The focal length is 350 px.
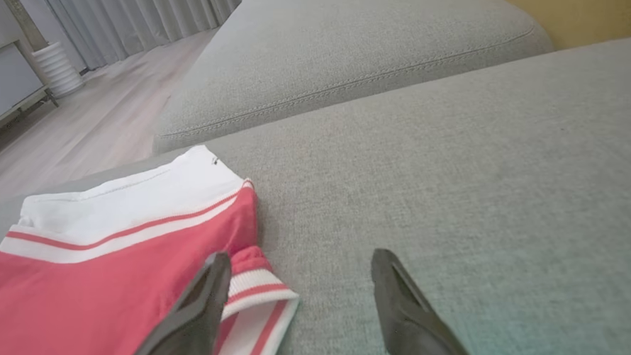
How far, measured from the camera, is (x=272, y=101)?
1.514 ft

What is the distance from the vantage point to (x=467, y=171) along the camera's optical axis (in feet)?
0.555

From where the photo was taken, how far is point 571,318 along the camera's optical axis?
0.102 metres

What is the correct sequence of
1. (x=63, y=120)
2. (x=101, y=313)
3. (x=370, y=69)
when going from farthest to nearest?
(x=63, y=120), (x=370, y=69), (x=101, y=313)

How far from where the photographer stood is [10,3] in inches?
103.65

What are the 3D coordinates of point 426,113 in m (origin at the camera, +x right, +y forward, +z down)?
(0.071, 0.238, -0.040)

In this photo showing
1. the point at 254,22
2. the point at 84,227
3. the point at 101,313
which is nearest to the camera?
the point at 101,313

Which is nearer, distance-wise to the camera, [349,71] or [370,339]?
[370,339]

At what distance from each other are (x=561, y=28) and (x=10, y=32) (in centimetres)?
353.6

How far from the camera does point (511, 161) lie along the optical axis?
0.170 meters

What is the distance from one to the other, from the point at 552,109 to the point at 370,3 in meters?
0.479

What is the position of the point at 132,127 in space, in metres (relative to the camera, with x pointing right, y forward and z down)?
(-0.864, 1.661, -0.235)

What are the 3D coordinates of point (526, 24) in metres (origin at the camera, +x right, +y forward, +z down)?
(0.252, 0.458, -0.182)

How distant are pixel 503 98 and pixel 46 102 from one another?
3454 millimetres

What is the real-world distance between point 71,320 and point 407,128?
0.205 meters

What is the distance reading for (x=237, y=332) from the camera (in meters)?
0.117

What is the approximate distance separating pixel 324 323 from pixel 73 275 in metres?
0.134

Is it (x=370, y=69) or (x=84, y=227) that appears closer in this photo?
(x=84, y=227)

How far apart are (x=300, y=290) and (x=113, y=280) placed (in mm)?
92

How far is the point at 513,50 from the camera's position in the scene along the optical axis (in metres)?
0.438

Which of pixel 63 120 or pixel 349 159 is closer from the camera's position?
pixel 349 159

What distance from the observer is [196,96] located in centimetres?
50.9

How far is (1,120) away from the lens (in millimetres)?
2109
